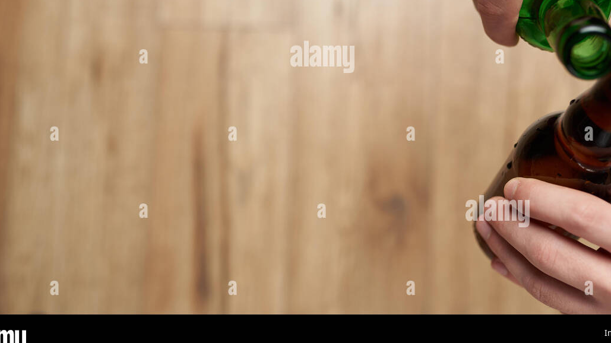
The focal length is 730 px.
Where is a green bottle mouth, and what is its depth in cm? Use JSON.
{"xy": [588, 48], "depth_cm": 32.1}
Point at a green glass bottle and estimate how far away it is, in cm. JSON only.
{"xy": [568, 5], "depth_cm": 35.7}
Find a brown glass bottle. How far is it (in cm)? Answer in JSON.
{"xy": [594, 123], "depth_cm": 34.2}
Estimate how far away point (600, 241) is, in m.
0.338
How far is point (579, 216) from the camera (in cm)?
33.8
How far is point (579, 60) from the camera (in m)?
0.323
